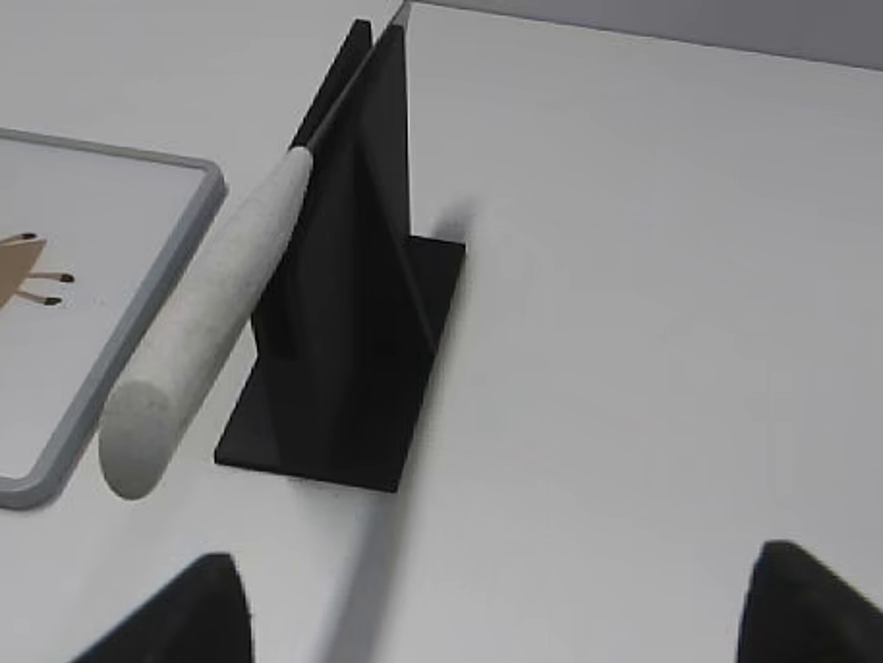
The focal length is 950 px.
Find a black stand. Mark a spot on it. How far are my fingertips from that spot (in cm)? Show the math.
Where the fingertips would meet: at (503, 627), depth ≈ 12.1 cm
Black stand: at (350, 314), depth ≈ 39.3 cm
Ahead = object depth - fingertip depth = 39.3 - 12.1 = 27.2 cm
Right of the fingertips ≈ -6.6 cm
Down from the fingertips ≈ -7.3 cm
Distance = √(ahead² + right² + down²) = √(27.2² + (-6.6)² + (-7.3)²) = 28.9 cm
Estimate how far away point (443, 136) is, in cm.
55.8
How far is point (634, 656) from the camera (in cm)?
36.4
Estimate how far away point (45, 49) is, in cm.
58.1
